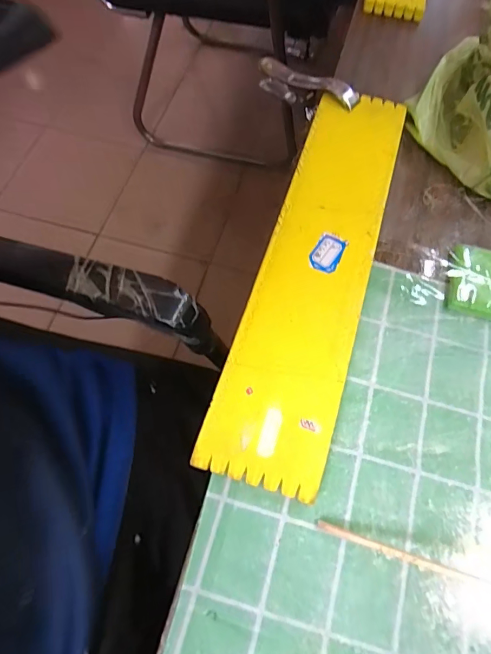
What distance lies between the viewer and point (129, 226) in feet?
4.07

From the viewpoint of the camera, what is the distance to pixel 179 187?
4.004ft

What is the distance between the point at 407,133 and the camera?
0.36 metres

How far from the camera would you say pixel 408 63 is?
0.41 m

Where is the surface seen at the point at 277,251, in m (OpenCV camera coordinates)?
(0.026, -0.059, 0.319)

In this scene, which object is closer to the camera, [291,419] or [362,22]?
[291,419]

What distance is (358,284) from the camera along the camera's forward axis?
1.009 ft

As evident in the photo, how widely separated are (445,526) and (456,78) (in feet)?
1.25

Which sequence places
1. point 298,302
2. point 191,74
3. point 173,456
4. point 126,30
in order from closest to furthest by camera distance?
point 298,302, point 173,456, point 126,30, point 191,74

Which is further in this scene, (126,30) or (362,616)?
(126,30)

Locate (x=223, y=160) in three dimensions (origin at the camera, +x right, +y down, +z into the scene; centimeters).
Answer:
(-5.9, -48.5, 118.9)

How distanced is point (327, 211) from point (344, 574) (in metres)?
0.25

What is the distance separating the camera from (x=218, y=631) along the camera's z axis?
0.838ft

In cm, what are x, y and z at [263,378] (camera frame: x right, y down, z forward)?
(1.4, 3.3, 28.7)

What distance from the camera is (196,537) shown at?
0.27 m

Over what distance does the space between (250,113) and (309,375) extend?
1.46 meters

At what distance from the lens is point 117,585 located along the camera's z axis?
360 millimetres

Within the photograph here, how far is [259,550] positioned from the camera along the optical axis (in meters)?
0.27

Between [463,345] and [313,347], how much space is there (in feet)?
0.37

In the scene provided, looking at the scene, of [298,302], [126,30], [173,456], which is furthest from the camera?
[126,30]

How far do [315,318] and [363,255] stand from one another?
0.214 feet

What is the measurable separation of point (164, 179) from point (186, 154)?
0.323 ft
